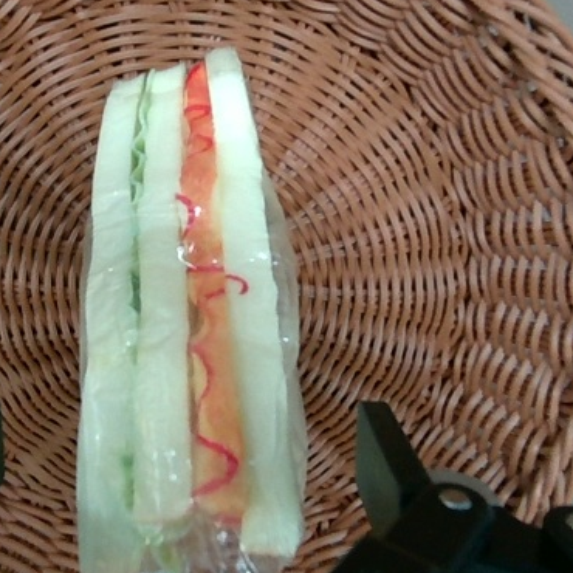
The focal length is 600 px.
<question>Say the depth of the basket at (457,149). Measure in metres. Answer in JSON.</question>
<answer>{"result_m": 0.221}</answer>
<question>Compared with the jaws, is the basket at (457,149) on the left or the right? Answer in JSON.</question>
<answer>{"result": "right"}</answer>
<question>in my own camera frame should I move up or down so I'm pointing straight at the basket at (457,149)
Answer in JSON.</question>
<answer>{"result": "up"}</answer>
